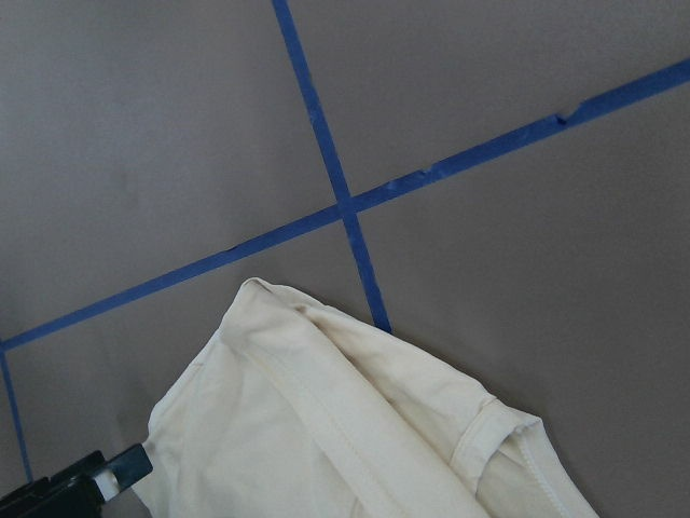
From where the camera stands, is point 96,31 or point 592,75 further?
point 96,31

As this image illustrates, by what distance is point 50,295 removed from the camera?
43.8 cm

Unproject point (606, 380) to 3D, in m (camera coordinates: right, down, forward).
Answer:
(0.126, 0.060, 0.242)

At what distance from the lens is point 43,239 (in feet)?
1.435

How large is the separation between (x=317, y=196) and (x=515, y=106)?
0.412ft

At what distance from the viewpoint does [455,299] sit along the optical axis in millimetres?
273

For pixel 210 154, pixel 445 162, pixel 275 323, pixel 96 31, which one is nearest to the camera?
pixel 445 162

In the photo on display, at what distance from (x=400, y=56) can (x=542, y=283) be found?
5.80 inches

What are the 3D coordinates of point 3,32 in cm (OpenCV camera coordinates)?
(-31.2, -20.4, 45.0)

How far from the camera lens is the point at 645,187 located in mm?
231

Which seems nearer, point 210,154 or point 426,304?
point 426,304

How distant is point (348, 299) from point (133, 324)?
0.192 metres

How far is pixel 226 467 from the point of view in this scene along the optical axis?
33.4 centimetres

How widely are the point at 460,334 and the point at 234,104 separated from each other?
21.0 cm

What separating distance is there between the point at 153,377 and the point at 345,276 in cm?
18.6

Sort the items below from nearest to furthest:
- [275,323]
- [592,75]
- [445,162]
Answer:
[592,75], [445,162], [275,323]

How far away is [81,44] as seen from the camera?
0.403m

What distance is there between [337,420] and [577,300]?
14.9cm

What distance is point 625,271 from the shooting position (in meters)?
0.237

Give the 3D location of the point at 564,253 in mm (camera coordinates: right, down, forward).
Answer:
(109, -2, 248)

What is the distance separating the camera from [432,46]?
27.3 centimetres

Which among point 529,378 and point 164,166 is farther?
point 164,166

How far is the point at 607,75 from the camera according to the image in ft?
0.772
